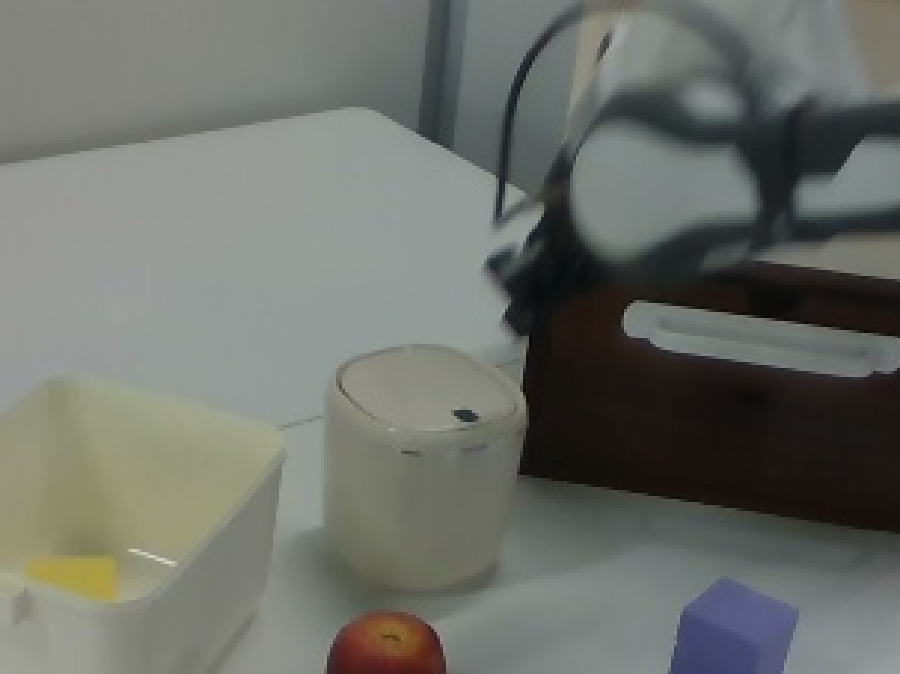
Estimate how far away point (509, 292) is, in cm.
113.2
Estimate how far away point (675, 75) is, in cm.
97.8
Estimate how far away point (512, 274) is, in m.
1.130
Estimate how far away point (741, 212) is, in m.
0.858
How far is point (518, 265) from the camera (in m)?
1.130
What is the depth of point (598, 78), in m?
1.036
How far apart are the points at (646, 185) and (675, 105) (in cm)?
4.4
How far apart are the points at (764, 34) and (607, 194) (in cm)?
12.8
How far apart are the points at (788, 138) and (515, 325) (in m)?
0.401
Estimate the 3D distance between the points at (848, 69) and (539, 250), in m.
0.245
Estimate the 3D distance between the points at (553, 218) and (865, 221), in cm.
32.3
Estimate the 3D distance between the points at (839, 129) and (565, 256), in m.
0.342
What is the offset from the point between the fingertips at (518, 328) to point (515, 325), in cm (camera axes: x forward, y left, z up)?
-2.2, 0.3, -0.1
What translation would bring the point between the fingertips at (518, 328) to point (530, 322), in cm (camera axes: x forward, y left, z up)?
-2.4, -0.6, 0.1
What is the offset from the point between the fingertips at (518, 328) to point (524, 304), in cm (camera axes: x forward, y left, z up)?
-7.2, 0.1, 0.6
